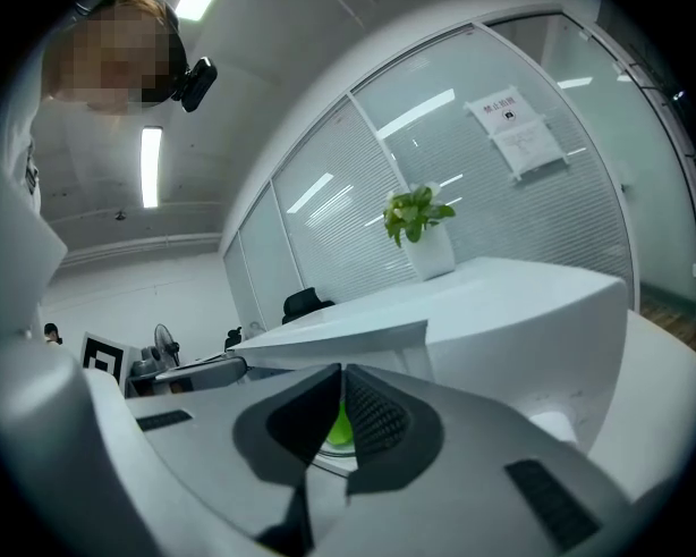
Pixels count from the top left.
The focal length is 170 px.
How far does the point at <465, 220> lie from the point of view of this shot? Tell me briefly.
The distance from the camera to the point at <465, 220> is 71.7 cm.
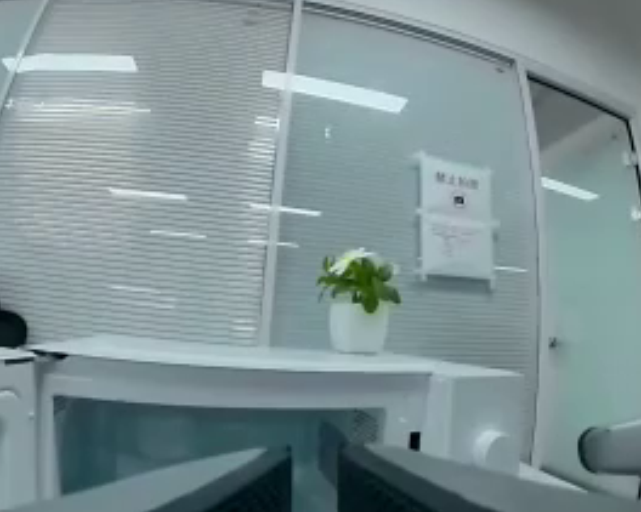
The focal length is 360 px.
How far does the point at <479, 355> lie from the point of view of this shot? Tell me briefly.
The distance from the camera to the point at <479, 355> is 128.8 cm.
